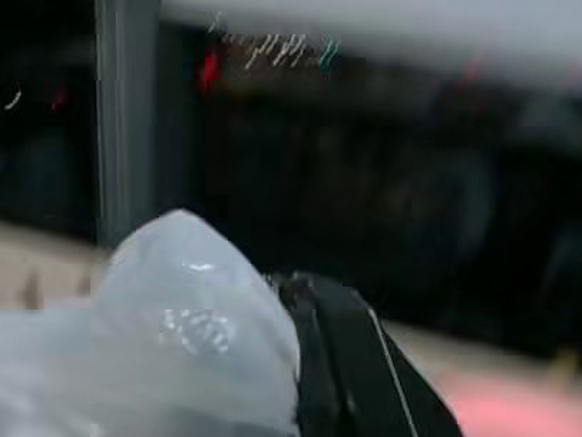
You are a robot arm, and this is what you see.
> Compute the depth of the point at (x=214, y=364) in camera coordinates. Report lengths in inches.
Its depth is about 2.5 inches.
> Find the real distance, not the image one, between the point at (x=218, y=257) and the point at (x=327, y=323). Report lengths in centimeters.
About 1.8 centimeters.
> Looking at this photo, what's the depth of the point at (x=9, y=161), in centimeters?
Approximately 88.8 centimeters.
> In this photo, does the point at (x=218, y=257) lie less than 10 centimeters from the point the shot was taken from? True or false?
True
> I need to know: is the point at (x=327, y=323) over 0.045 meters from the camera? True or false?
True
